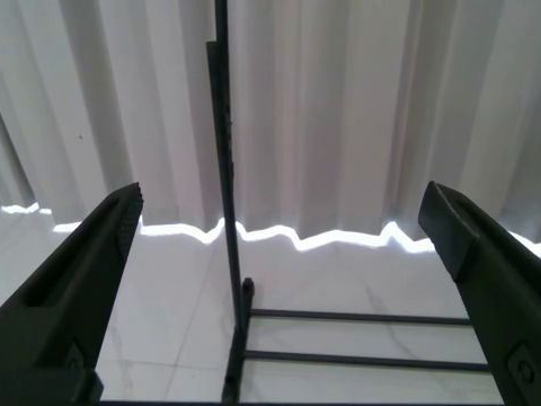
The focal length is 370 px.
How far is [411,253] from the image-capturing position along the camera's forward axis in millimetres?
1248

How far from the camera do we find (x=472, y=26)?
968mm

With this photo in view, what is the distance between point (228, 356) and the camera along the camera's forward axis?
0.916 m

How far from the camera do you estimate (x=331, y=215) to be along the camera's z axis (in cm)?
124.7

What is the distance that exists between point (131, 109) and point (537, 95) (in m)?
1.165

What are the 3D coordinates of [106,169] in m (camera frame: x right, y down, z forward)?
(-0.562, -0.114, 1.230)

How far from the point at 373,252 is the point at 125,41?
101.7 centimetres

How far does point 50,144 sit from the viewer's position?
3.869 ft

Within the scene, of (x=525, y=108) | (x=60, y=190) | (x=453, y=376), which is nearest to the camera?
(x=453, y=376)

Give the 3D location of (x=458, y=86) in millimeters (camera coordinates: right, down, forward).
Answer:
(518, -322, 1032)

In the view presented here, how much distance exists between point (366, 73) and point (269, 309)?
0.720 metres

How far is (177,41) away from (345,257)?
2.777ft

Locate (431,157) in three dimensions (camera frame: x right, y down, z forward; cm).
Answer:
(47.8, -13.6, 111.5)

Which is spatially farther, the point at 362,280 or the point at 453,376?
the point at 362,280

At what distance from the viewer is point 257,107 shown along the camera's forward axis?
3.688ft

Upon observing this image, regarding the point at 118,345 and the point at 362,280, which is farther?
the point at 362,280

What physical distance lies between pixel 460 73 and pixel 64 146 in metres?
1.218

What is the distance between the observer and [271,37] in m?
1.039

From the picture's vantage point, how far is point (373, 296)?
110.5 cm

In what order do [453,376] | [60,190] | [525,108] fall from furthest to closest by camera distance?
1. [60,190]
2. [525,108]
3. [453,376]

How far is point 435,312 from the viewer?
1.048 metres

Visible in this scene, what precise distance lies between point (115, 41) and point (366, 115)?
0.760 metres
